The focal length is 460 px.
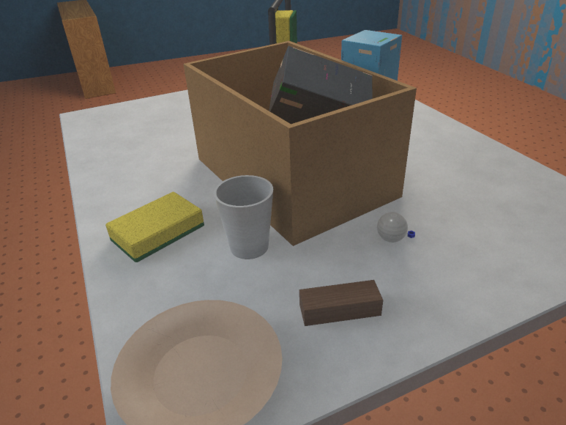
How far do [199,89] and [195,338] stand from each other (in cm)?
38.8

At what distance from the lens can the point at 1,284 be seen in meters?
1.63

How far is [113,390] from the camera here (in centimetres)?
41.7

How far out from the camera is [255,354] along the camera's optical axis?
0.46 metres

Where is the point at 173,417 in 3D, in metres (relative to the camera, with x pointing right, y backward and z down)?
(-0.098, -0.410, 0.183)

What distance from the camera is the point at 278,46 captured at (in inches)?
31.15

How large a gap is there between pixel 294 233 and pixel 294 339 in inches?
6.21

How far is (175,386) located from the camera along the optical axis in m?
0.44

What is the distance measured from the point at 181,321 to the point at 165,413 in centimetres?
10.2

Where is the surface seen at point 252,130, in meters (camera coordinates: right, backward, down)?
(-0.039, -0.592, -0.105)

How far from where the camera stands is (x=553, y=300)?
1.684 ft

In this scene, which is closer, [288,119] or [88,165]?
[288,119]

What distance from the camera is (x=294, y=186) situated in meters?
0.56

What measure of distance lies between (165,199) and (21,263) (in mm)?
1352

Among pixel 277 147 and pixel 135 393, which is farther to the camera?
pixel 277 147

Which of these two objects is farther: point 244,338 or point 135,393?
point 244,338

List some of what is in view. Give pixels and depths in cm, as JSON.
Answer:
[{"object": "plate", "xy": [197, 369], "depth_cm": 45.3}, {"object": "block", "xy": [340, 302], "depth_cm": 48.9}, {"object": "ball", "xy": [392, 227], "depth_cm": 58.3}, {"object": "cup", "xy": [247, 219], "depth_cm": 54.4}]

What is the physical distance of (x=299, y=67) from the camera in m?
0.59
